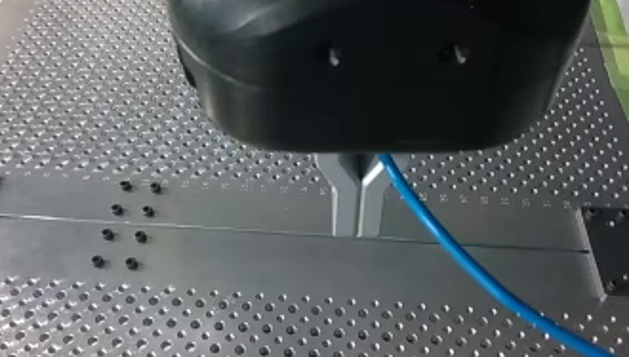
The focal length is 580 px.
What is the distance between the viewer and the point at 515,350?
468 millimetres

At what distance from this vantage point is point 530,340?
0.474 meters

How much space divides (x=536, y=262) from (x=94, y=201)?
1.384 ft

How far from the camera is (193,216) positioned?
21.81 inches

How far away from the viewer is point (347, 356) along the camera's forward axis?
462mm

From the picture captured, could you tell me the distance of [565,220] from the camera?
56.0 cm

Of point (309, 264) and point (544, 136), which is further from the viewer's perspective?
point (544, 136)

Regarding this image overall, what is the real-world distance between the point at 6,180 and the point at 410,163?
16.13 inches

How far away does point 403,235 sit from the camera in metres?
0.544

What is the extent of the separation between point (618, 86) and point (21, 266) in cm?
67.2

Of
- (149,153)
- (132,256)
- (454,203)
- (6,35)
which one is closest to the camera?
(132,256)

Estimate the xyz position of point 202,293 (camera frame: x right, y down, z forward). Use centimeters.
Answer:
(-9.7, 9.9, 49.8)

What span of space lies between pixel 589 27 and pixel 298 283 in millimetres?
547

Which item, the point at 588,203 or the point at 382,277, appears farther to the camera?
the point at 588,203

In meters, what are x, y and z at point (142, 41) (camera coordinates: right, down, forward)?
(-0.218, -0.173, 0.740)

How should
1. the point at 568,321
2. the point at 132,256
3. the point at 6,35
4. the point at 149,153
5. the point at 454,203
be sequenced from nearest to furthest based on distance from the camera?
the point at 568,321 → the point at 132,256 → the point at 454,203 → the point at 149,153 → the point at 6,35

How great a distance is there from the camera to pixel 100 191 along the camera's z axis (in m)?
0.573

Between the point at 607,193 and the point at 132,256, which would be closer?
the point at 132,256

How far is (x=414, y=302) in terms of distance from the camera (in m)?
0.497

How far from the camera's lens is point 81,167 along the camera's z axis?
59.5cm

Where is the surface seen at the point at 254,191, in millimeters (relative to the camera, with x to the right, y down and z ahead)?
(-60, 13, 576)

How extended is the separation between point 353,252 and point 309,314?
0.074 meters

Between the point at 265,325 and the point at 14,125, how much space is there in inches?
14.68
